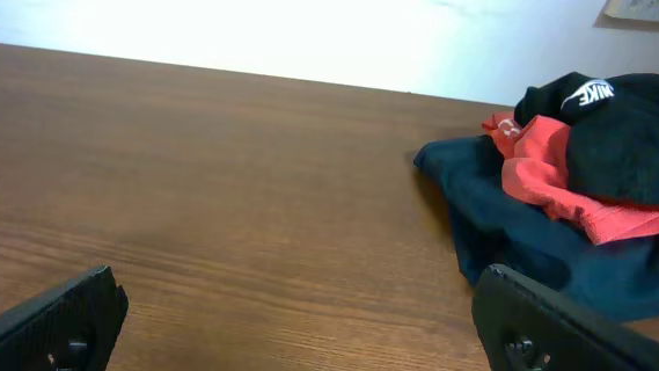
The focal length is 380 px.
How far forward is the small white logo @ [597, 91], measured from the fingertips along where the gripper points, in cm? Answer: 24.9cm
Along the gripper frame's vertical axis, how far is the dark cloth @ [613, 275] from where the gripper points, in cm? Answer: down 8.7cm
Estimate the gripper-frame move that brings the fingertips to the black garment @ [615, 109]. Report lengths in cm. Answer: right 25.0cm; up 0.6cm; forward 22.4cm
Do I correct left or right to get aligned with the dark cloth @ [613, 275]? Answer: right
